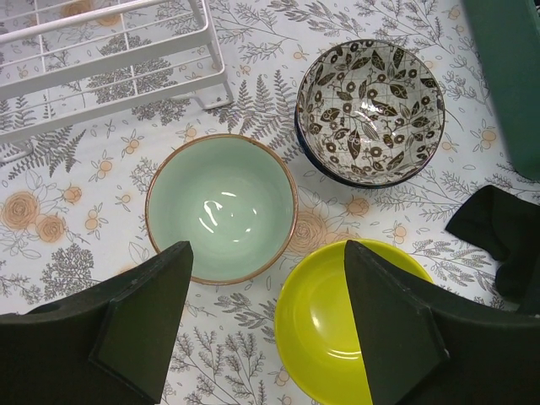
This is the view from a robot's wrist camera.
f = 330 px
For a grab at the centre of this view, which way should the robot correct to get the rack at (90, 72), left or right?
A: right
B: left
B
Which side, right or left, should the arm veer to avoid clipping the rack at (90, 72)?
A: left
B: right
B
